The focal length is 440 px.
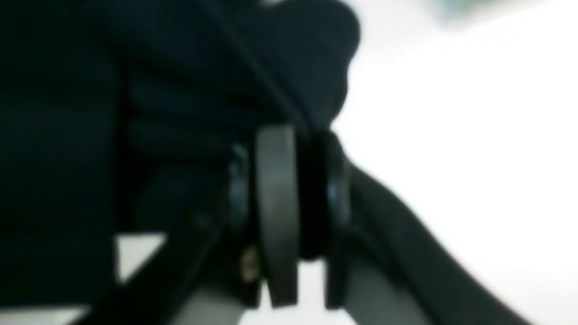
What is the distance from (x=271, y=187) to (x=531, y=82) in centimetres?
24.9

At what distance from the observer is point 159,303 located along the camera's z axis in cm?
6.3

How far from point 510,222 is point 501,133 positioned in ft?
0.194

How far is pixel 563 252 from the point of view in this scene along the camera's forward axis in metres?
0.295

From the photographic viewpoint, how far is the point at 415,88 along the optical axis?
0.844ft

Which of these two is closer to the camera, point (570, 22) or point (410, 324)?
point (410, 324)

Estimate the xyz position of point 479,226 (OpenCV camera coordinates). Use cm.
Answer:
(12.3, 4.2, 27.5)

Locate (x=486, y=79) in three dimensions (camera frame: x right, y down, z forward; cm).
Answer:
(12.2, -5.1, 26.8)

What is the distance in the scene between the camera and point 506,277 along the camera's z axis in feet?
0.930

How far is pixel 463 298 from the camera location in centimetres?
6.1

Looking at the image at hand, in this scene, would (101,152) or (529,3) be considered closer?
(101,152)

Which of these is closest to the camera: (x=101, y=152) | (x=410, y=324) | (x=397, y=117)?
(x=410, y=324)

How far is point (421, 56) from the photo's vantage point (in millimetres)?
257

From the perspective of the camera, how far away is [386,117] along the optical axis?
254 mm

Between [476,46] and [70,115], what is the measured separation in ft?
0.742

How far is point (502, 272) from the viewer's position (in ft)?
0.927

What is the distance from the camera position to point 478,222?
0.274 m

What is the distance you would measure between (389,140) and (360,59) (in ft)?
0.161

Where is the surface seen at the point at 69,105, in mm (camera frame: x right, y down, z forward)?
(-85, -22, 173)

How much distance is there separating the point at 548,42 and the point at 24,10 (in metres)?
0.290

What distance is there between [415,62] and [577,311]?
0.221 metres

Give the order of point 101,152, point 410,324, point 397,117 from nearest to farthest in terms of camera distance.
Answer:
point 410,324
point 101,152
point 397,117

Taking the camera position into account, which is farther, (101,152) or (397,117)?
(397,117)
